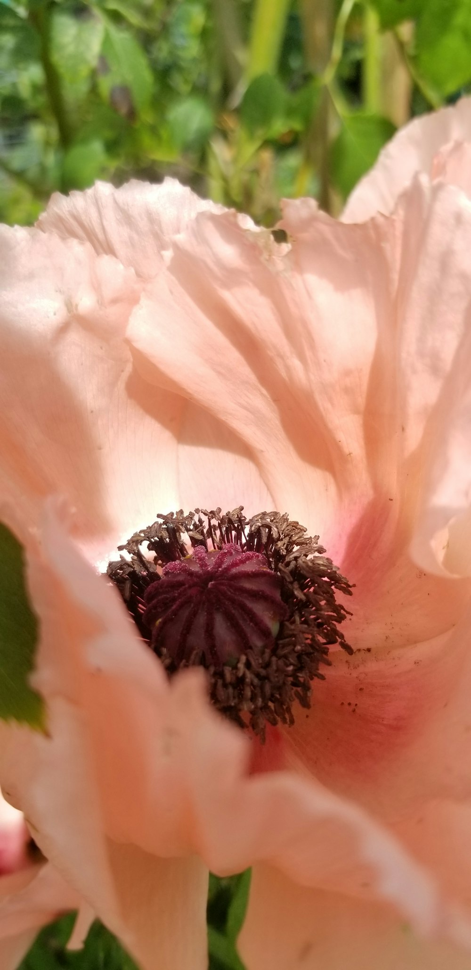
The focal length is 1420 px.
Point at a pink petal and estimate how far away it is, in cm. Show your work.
Pixel: (267, 350)
Edge pixels: (198, 216), (331, 528)
Span in pixels = √((331 - 198)² + (528 - 216)²) = 339 px
Actual span ≈ 6.2 cm
Distance from the camera = focal length × actual span / span in pixels = 1420 × 6.2 / 339 = 26.0 cm
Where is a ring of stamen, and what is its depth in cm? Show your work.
Pixel: (237, 605)
Edge pixels: (140, 532), (324, 675)
Span in pixels = √((324 - 140)² + (675 - 532)²) = 233 px
Actual span ≈ 4.5 cm
Distance from the camera = focal length × actual span / span in pixels = 1420 × 4.5 / 233 = 27.4 cm
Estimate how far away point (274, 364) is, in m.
0.262
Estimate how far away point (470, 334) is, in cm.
22.4
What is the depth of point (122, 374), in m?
0.274
